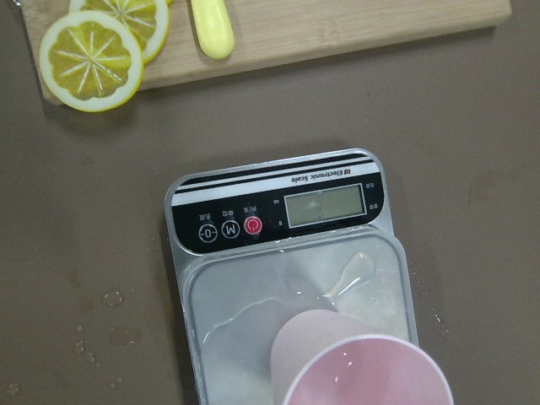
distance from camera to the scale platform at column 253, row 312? 9.3 inches
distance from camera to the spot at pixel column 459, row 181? 11.8 inches
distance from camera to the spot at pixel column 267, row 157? 10.8 inches
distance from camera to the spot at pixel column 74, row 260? 10.0 inches
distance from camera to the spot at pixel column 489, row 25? 11.6 inches
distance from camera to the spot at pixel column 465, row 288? 11.9 inches
